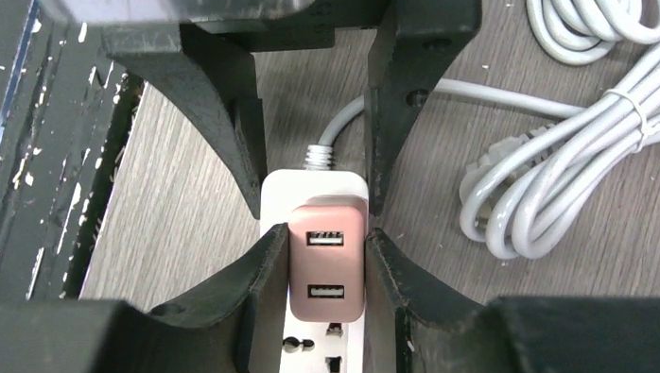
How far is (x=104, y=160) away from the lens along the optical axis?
0.23 meters

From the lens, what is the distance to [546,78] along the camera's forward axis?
0.21 m

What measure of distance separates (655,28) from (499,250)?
0.13 metres

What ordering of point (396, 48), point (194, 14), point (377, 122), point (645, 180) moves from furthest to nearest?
point (645, 180)
point (377, 122)
point (396, 48)
point (194, 14)

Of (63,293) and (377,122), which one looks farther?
(63,293)

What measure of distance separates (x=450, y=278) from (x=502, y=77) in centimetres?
10.9

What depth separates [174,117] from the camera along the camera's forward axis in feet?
0.73

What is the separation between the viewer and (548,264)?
0.21 meters

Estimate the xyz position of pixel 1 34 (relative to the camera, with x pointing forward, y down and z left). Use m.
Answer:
(0.226, -0.084, 0.182)

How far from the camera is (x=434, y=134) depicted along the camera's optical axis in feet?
0.70

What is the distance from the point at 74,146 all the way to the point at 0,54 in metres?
0.07

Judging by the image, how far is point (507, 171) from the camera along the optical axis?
17.5 centimetres

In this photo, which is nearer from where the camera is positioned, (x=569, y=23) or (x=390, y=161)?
(x=390, y=161)

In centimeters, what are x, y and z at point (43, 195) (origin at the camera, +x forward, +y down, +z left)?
(22.8, 0.5, 16.0)

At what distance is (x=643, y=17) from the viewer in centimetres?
20.6

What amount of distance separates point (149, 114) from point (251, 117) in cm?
8.3

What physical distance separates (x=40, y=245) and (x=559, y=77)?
29.6 centimetres

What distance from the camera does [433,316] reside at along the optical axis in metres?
0.07

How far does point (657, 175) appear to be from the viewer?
207mm

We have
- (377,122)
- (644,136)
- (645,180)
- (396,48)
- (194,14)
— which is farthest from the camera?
(645,180)

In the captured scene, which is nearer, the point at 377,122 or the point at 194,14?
the point at 194,14

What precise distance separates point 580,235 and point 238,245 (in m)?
0.18

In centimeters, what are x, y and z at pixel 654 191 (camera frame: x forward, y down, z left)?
(20.8, 0.2, -16.8)
